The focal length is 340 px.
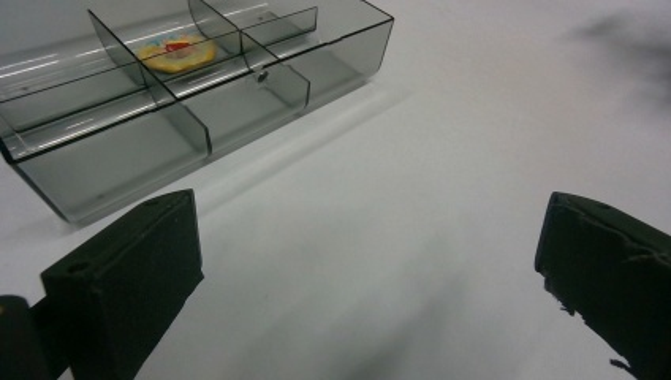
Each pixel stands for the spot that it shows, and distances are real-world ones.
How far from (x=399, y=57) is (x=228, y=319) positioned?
0.696 ft

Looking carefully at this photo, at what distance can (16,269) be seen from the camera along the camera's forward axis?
0.423 ft

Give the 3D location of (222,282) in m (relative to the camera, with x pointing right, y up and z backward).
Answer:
(-0.045, -0.037, -0.137)

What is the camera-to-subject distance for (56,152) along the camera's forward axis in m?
0.11

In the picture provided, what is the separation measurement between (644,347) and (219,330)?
0.393 ft

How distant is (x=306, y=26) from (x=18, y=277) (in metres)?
0.20

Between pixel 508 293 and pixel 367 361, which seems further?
pixel 508 293

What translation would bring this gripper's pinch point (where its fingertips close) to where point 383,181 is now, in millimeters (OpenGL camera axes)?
(15, 7, -68)

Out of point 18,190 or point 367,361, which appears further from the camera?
point 18,190

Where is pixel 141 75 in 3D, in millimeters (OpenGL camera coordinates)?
(-100, 59, -176)

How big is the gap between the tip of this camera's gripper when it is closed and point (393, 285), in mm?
53

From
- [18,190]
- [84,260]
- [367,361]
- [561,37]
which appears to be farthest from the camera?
[561,37]

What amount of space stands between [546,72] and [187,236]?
299 mm

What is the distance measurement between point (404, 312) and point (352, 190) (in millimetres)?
63

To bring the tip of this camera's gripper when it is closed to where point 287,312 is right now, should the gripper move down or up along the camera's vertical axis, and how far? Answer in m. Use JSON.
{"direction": "down", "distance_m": 0.046}

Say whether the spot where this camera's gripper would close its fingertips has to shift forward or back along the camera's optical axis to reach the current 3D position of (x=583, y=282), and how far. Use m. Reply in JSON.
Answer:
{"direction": "back", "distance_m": 0.040}

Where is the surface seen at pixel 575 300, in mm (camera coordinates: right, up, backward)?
(52, -24, -74)

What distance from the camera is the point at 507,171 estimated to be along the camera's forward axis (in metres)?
0.20

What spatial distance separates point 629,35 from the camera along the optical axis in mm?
335

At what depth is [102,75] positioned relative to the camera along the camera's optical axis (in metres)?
0.17

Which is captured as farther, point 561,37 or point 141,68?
point 561,37

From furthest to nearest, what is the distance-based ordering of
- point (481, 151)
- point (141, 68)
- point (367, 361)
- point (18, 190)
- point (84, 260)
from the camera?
point (481, 151), point (141, 68), point (18, 190), point (367, 361), point (84, 260)

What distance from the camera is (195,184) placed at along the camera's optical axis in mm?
162

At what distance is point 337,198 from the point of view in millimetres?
169

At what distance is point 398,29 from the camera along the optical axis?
280 millimetres

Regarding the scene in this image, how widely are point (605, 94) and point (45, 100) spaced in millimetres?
358

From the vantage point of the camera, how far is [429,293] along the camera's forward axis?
146mm
